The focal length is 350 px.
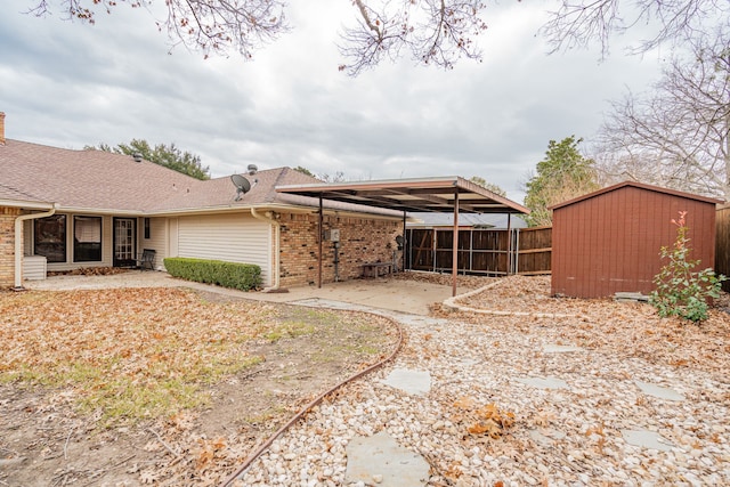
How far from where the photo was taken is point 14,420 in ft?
9.21

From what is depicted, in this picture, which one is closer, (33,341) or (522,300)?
(33,341)

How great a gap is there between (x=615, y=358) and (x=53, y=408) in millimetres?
5597

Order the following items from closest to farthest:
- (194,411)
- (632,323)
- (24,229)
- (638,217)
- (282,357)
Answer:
(194,411)
(282,357)
(632,323)
(638,217)
(24,229)

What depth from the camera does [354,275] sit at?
12.0 metres

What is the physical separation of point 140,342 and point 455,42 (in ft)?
20.4

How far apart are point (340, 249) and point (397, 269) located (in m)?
3.41

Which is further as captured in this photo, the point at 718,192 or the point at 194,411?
the point at 718,192

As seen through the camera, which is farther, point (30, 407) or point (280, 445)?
point (30, 407)

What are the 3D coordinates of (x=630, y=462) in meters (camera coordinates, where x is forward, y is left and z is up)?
(2.14, -1.61, -1.33)

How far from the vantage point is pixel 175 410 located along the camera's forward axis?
287 cm

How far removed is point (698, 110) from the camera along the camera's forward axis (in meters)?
8.30

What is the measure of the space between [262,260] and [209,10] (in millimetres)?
6060

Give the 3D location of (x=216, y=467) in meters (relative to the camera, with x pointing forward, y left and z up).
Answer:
(2.13, 0.90, -1.35)

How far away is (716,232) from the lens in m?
8.22

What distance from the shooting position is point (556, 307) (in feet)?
22.7

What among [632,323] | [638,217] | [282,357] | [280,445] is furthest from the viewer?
[638,217]

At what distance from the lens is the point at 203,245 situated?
1171 cm

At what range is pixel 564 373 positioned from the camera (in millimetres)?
3627

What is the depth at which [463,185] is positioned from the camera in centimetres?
653

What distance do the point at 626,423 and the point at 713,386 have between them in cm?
144

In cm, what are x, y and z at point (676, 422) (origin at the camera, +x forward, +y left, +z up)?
(263, -232, -133)

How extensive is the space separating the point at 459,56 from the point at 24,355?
7053mm
